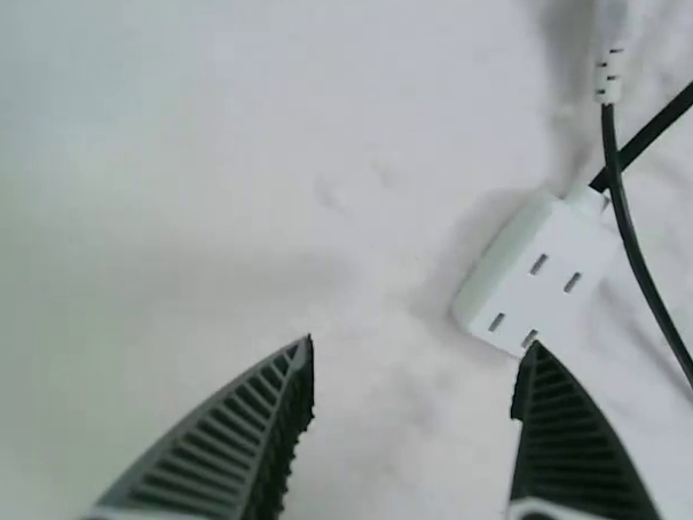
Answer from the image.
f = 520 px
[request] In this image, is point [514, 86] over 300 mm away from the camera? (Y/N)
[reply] N.
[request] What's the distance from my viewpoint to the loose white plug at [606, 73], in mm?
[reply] 145 mm.
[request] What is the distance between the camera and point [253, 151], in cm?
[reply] 16.5 cm.
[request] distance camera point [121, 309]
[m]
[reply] 0.185 m.
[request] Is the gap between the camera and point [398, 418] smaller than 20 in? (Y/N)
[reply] Y.
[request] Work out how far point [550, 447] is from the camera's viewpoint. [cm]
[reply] 9.1 cm.
